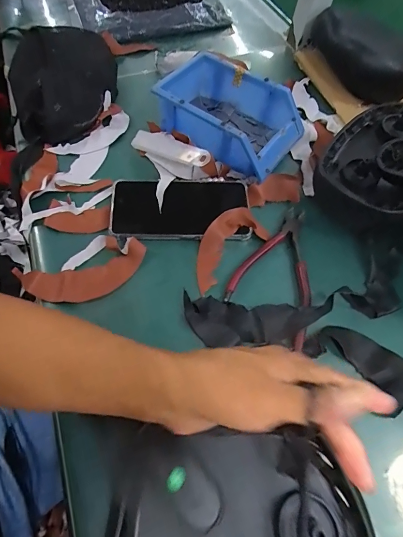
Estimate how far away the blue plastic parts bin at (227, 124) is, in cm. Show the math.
Opposite edges: (158, 81), (287, 153)
Actual size across the line of sight ≈ 19.8 cm
Apparent size = √((287 - 158)² + (153 - 81)²) = 148 px
Focal length ≈ 350 px
Depth = focal length × actual size / apparent size = 350 × 19.8 / 148 = 46.8 cm
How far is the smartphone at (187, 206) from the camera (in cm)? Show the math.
Opposite edges: (111, 207), (247, 207)
Actual size across the line of sight ≈ 16.2 cm
Apparent size = 247 - 111 = 136 px
Depth = focal length × actual size / apparent size = 350 × 16.2 / 136 = 41.7 cm
